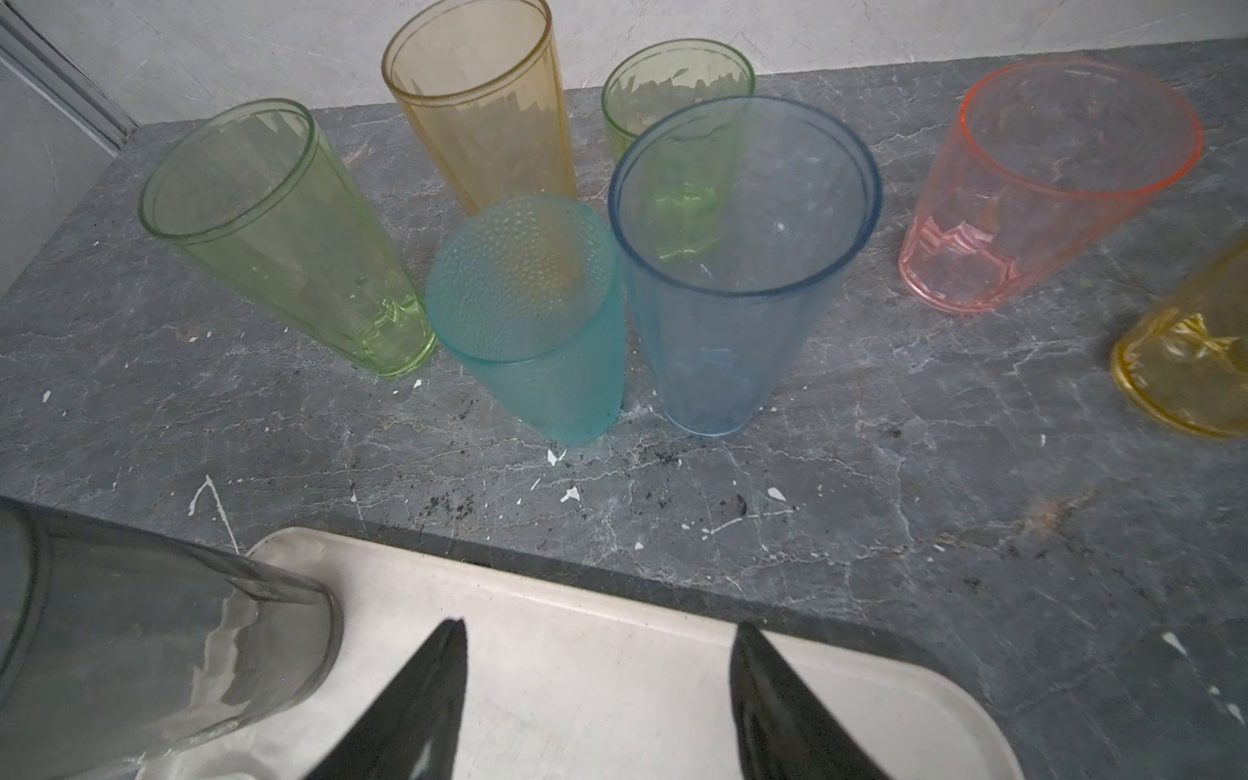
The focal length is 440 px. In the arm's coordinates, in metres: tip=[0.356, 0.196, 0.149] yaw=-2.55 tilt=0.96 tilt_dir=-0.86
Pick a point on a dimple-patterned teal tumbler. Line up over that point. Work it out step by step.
Dimple-patterned teal tumbler: pixel (513, 247)
Going straight down, the gripper lands at: (637, 637)
Gap right in the picture ≈ -0.036 m
Gap up in the picture ≈ 0.135 m
Picture right, in the arm's axes = (cos(yaw), sin(yaw)) = (cos(-2.55), sin(-2.55)) = (-0.830, -0.558)
Picture up, in the arm's axes = (-sin(yaw), cos(yaw)) = (0.558, -0.830)
Move = gap right · picture right + gap up · picture up = -0.036 · (-0.830, -0.558) + 0.135 · (0.558, -0.830) = (0.105, -0.092) m
Target = tip + move = (0.356, 0.196) + (0.105, -0.092) = (0.461, 0.104) m
Distance to move = √(0.105² + (-0.092)²) = 0.140 m
Lined up already (within 0.02 m)? 0.140 ≥ 0.02, so no
